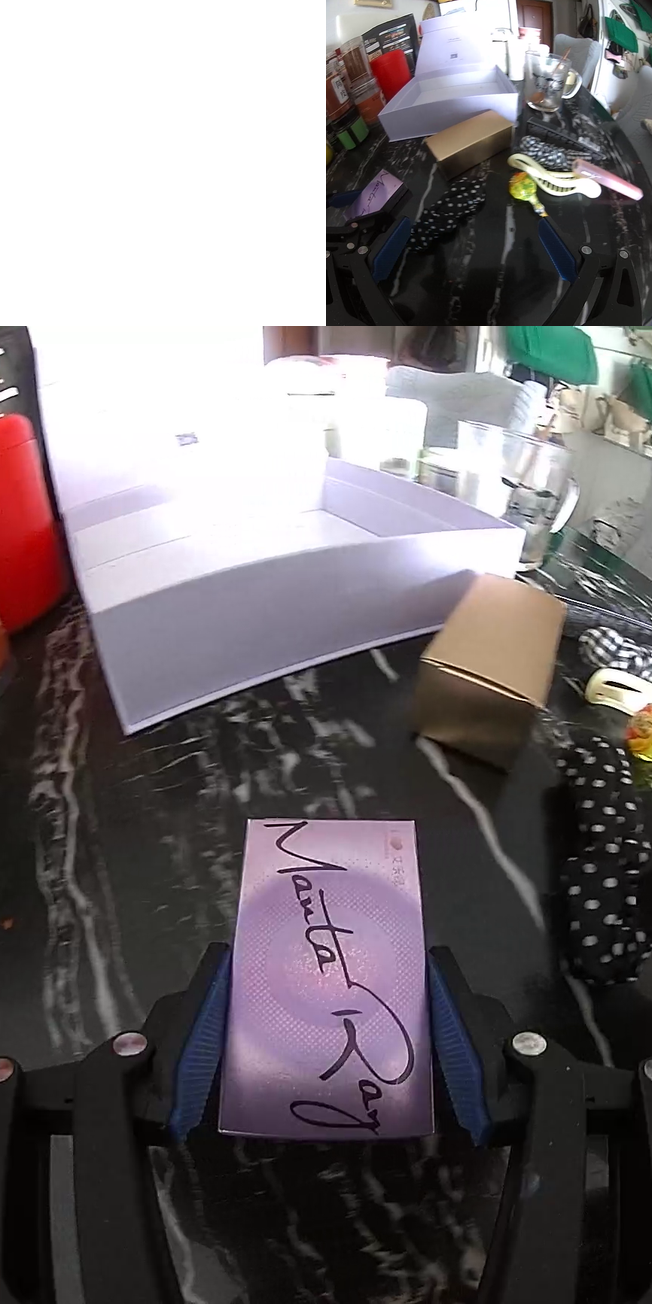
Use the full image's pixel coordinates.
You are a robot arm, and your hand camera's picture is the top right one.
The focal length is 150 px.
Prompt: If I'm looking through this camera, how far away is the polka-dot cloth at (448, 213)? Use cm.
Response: Approx. 13.9 centimeters.

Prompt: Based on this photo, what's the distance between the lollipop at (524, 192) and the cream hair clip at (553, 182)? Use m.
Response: Approx. 0.033 meters.

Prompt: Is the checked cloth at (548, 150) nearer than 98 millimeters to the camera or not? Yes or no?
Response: No.

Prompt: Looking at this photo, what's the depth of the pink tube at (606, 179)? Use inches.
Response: Approx. 5.4 inches.

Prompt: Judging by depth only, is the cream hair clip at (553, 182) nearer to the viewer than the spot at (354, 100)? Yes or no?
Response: Yes.

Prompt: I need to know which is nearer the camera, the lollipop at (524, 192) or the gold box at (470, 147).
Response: The lollipop.

